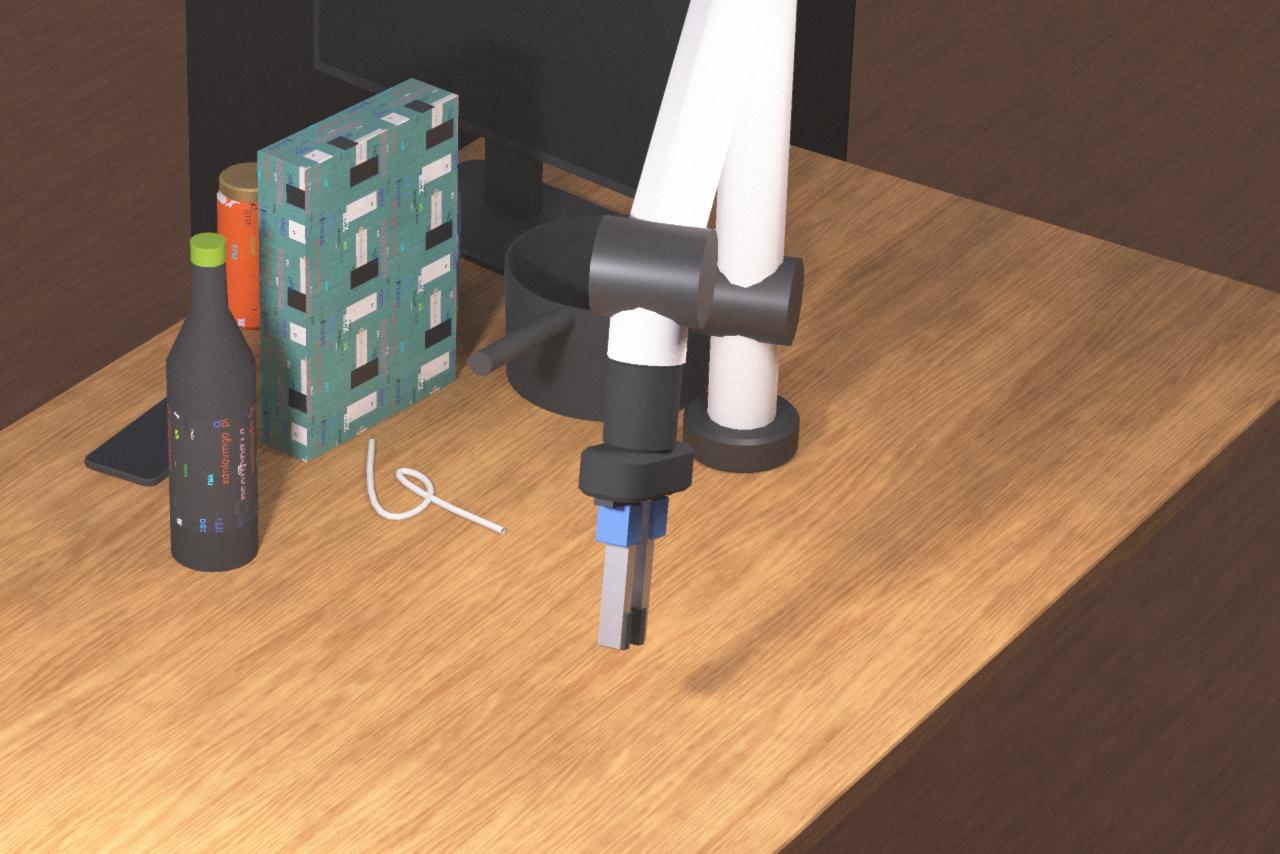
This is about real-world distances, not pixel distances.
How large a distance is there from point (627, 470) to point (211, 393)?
0.431 m

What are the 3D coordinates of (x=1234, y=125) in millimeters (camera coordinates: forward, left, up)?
(6478, -887, 450)

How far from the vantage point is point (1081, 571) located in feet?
12.420

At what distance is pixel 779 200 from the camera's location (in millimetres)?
3814

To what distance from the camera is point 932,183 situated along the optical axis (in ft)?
20.594

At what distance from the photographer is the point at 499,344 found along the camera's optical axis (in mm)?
3822

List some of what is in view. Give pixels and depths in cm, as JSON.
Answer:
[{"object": "monitor", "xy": [519, 93], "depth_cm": 424.4}, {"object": "bottle", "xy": [212, 425], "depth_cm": 367.0}]

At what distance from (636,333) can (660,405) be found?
0.061 metres

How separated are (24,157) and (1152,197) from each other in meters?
1.627

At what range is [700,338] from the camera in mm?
3997

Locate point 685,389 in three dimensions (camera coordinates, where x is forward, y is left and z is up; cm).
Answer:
(400.8, -4.2, 3.5)

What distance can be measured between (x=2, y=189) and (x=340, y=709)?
2752 millimetres

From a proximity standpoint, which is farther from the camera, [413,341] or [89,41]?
[89,41]

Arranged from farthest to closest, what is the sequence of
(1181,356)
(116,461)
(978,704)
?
(978,704) > (1181,356) > (116,461)

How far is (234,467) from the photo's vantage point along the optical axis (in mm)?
3698

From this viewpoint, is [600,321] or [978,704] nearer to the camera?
[600,321]

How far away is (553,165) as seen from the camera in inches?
167.35

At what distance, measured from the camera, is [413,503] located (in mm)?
3853
